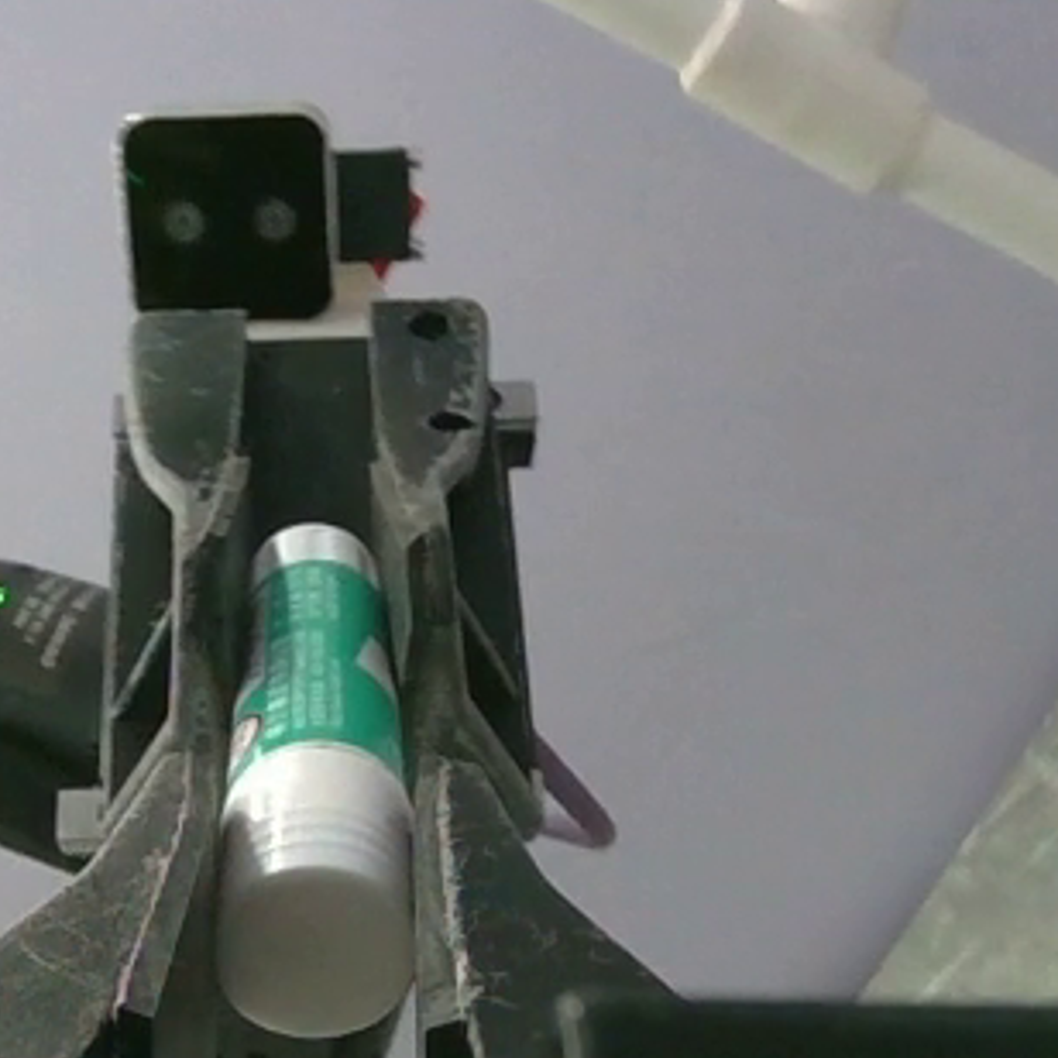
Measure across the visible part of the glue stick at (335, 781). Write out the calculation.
Actual size ~ 1.6 cm
Edge pixels: (231, 781), (403, 781)
Size in pixels = 403 - 231 = 172 px
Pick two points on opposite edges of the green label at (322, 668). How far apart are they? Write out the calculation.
Actual size ~ 1.5 cm
Edge pixels: (251, 667), (388, 670)
Size in pixels = sqrt((388 - 251)**2 + (670 - 667)**2) = 137 px
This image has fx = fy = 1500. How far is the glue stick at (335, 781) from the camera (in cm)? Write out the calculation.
Depth = focal length * actual size / size in pixels = 1500 * 1.6 / 172 = 14.0 cm
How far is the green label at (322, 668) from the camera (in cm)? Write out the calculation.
Depth = focal length * actual size / size in pixels = 1500 * 1.5 / 137 = 16.4 cm
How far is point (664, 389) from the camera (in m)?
0.723
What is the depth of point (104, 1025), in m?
0.085
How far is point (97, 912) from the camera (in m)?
0.102
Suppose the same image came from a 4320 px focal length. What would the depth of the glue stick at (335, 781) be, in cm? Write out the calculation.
Depth = focal length * actual size / size in pixels = 4320 * 1.6 / 172 = 40.2 cm
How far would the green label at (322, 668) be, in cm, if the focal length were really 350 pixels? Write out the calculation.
Depth = focal length * actual size / size in pixels = 350 * 1.5 / 137 = 3.8 cm
